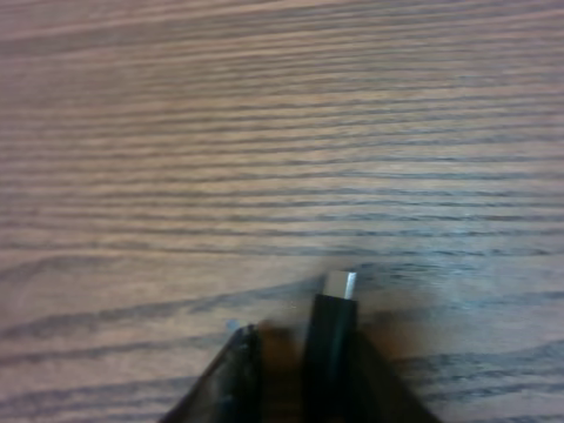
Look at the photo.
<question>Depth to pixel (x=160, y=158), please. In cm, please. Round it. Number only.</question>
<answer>13</answer>
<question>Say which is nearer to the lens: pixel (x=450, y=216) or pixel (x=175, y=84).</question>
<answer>pixel (x=450, y=216)</answer>
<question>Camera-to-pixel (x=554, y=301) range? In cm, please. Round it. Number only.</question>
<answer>9</answer>
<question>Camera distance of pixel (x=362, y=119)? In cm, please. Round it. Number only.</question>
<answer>12</answer>
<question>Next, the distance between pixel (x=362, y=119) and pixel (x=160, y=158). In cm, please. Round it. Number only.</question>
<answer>7</answer>
